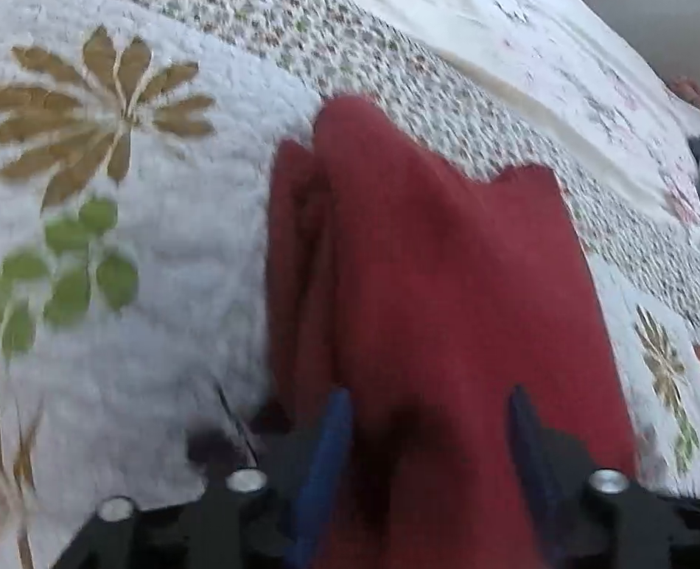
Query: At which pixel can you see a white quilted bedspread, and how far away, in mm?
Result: [79, 217], 182 millimetres
